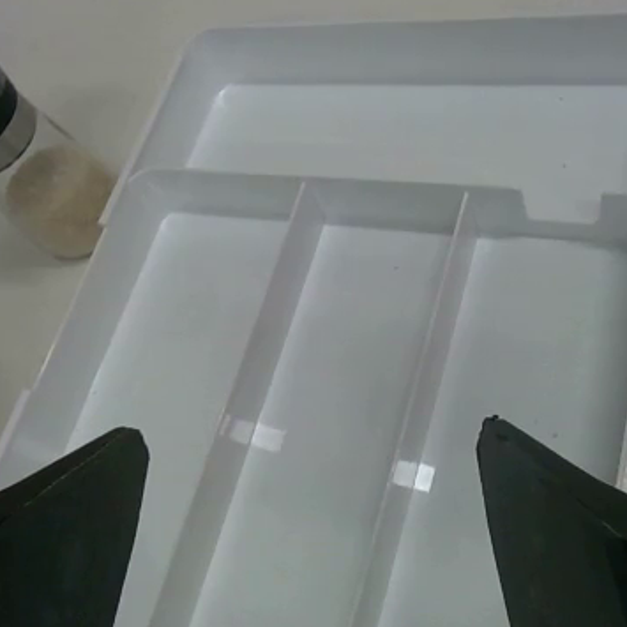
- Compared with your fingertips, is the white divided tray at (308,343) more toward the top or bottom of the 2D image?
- top
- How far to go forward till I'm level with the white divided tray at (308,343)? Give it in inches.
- 5.4 inches
